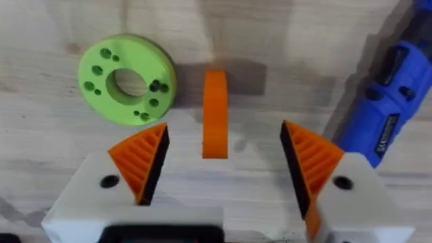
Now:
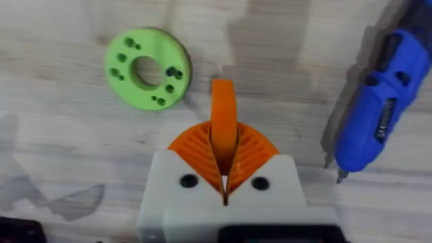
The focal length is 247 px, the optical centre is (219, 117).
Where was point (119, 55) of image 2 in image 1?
[95, 67]
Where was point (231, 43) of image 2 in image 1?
[222, 52]
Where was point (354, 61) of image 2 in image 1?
[354, 70]
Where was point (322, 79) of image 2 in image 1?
[319, 89]
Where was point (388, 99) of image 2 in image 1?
[390, 115]
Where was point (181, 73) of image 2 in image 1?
[166, 86]
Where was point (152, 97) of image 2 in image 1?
[135, 112]
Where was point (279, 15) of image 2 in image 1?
[277, 22]
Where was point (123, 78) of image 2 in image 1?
[99, 93]
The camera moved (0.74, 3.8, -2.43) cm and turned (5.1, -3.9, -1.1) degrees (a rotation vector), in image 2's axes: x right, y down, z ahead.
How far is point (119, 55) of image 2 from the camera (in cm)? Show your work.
Match in image 1: (95, 67)
Lens distortion: small
With the camera's turn undone = (95, 67) rotated by (-5.1, 3.9, 1.1) degrees = (118, 89)
Disparity in y = 89 − 55 = 34 px
Pixels from centre = 89 − 117 = -28 px
Depth = (focal length × move down − pixels from centre × move ahead) / disparity = (247 × 3.8 − (-28) × (-2.43)) / 34 = (938.6 − 68.04) / 34 = 870.56 / 34 = 25.6 cm
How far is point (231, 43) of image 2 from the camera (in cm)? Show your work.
Match in image 1: (222, 52)
Lens distortion: small
With the camera's turn undone = (222, 52) rotated by (-5.1, 3.9, 1.1) degrees = (240, 75)
Disparity in y = 75 − 43 = 32 px
Pixels from centre = 75 − 117 = -42 px
Depth = (focal length × move down − pixels from centre × move ahead) / disparity = (247 × 3.8 − (-42) × (-2.43)) / 32 = (938.6 − 102.06) / 32 = 836.54 / 32 = 26.1 cm
